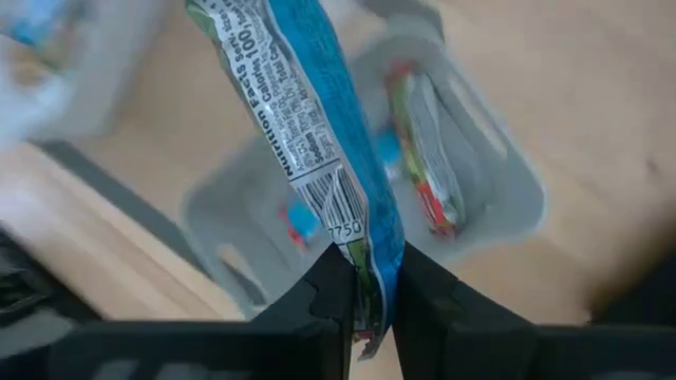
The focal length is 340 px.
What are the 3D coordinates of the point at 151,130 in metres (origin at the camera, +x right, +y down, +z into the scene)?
(-0.177, -0.057, 0.327)

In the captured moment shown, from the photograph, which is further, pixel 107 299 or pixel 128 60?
pixel 107 299

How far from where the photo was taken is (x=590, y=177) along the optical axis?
250mm

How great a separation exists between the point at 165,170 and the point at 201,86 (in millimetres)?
89

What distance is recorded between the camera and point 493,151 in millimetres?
222

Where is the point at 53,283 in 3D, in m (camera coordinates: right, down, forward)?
(-0.300, 0.099, 0.361)

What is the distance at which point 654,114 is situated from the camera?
0.775 ft

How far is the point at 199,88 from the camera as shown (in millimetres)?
310

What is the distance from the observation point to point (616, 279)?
10.07 inches

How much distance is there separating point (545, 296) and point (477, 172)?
114mm

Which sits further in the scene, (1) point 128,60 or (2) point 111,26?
(1) point 128,60

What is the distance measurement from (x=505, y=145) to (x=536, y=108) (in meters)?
0.074

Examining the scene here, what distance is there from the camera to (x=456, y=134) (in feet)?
0.816

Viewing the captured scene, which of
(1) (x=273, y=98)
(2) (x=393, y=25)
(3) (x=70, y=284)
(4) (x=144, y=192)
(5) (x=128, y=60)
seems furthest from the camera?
(3) (x=70, y=284)

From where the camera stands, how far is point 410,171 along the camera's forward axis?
0.244m

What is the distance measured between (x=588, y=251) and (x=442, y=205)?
123 mm

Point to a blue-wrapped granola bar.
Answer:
(306, 137)

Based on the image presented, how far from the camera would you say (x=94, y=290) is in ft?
1.222
